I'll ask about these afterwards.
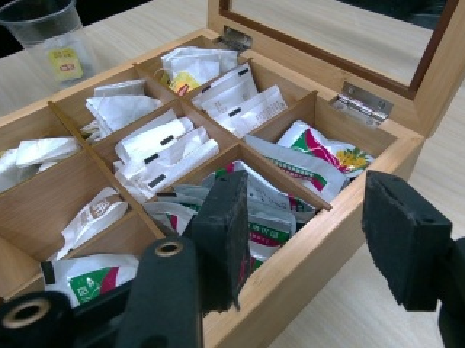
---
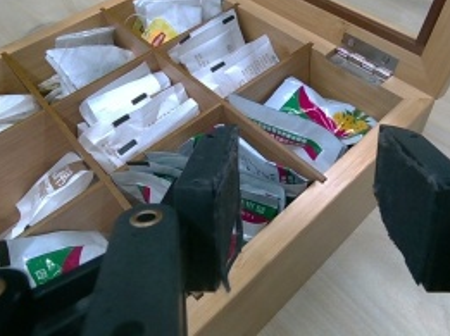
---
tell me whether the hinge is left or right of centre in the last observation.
Right

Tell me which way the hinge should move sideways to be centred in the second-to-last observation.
Left

